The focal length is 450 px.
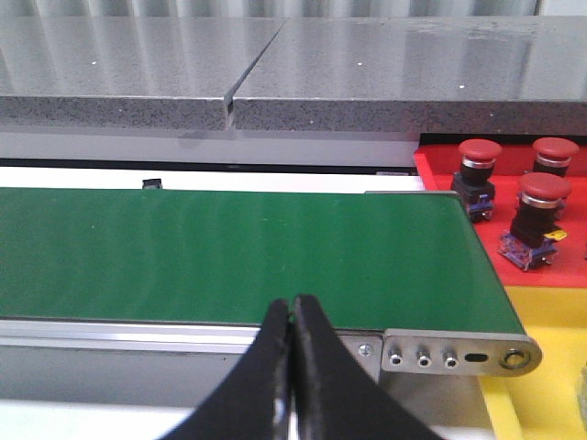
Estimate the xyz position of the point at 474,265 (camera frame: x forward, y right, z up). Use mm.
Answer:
(289, 117, -36)

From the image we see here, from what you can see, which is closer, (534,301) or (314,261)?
(314,261)

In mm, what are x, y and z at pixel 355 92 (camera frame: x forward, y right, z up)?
(516, 74, 134)

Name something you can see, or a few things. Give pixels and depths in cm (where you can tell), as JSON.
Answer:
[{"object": "red tray", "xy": [440, 169], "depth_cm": 53.6}, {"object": "yellow tray", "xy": [541, 368]}]

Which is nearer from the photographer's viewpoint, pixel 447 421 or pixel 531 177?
pixel 447 421

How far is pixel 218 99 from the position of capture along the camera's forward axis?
1.653 feet

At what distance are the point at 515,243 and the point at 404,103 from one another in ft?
0.631

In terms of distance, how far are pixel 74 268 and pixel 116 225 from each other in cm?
5.1

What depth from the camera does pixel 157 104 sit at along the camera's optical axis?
0.514m

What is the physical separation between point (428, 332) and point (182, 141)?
404 millimetres

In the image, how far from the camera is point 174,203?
1.194 feet

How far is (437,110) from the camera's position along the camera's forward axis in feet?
1.616

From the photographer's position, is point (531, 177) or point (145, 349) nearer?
point (145, 349)

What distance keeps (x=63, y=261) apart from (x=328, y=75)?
15.70 inches

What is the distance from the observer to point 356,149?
0.543 m

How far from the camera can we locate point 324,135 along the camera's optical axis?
0.530 meters

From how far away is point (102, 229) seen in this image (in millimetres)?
334

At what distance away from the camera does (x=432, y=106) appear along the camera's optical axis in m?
0.491
